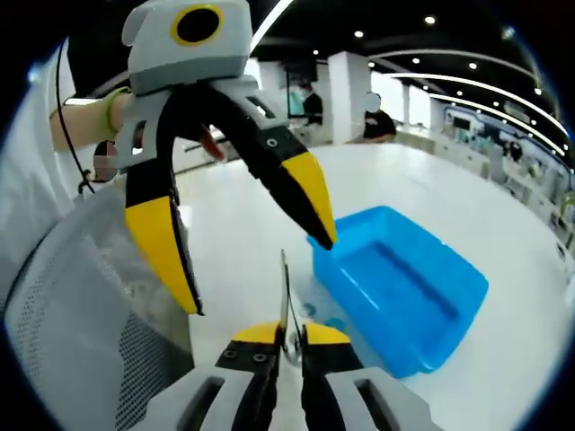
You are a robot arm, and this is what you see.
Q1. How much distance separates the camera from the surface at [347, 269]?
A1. Roughly 211 millimetres.

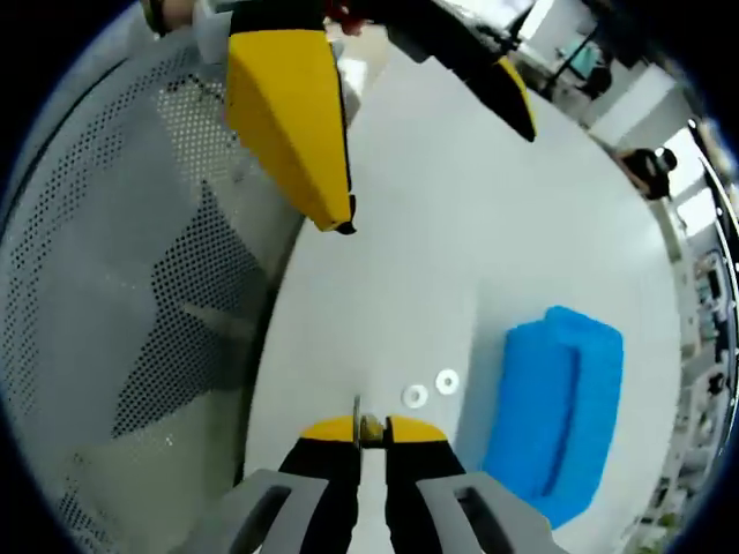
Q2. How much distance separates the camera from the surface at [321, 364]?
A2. Roughly 143 millimetres.

